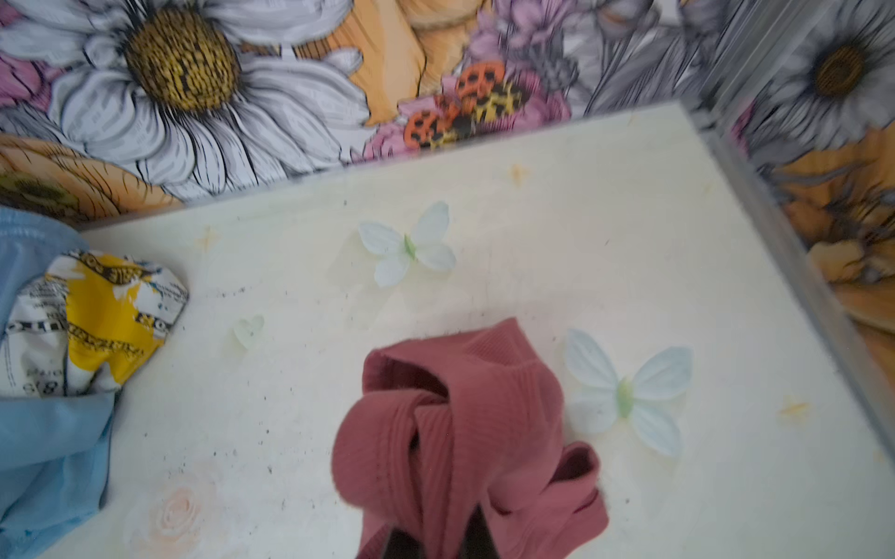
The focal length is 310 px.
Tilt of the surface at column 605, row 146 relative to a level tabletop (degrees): 0°
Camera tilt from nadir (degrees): 25°
